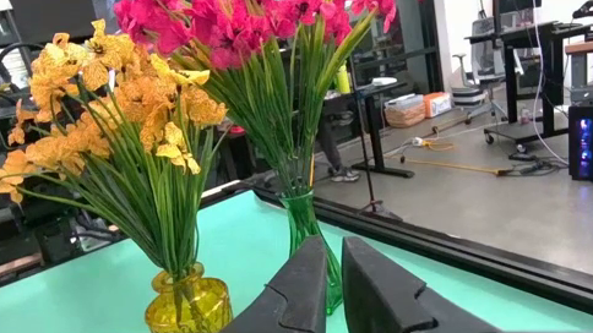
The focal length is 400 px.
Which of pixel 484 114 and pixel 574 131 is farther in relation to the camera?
pixel 484 114

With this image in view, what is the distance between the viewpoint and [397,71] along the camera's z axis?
4.55 metres

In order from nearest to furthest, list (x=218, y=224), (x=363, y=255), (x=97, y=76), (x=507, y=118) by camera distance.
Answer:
(x=363, y=255) → (x=97, y=76) → (x=218, y=224) → (x=507, y=118)

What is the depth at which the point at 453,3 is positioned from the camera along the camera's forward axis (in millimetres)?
4361

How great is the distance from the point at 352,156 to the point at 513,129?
1.42 meters

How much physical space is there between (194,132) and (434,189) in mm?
2803

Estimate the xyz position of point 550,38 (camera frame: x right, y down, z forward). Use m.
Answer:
(1.731, -0.871, 2.710)

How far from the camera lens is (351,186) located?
3235mm

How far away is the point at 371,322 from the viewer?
75 mm

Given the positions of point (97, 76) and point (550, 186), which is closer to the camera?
point (97, 76)

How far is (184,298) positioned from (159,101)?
0.16m

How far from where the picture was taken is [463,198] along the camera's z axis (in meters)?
2.62

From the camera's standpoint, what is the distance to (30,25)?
3.12 meters

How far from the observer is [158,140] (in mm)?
282

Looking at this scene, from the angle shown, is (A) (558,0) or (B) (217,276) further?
(A) (558,0)

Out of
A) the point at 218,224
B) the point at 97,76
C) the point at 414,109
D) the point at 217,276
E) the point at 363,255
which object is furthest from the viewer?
the point at 414,109

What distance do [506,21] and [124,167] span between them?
10.885 feet

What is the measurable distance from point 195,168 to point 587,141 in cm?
284.2

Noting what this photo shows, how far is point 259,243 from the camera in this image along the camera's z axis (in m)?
0.59

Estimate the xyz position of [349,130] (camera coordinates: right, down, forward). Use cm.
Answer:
(52.9, -35.5, 396.8)

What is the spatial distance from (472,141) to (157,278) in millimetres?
3900

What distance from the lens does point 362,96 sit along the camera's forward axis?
3132 millimetres

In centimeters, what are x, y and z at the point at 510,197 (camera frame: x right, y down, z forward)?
(135.6, 19.8, 249.1)
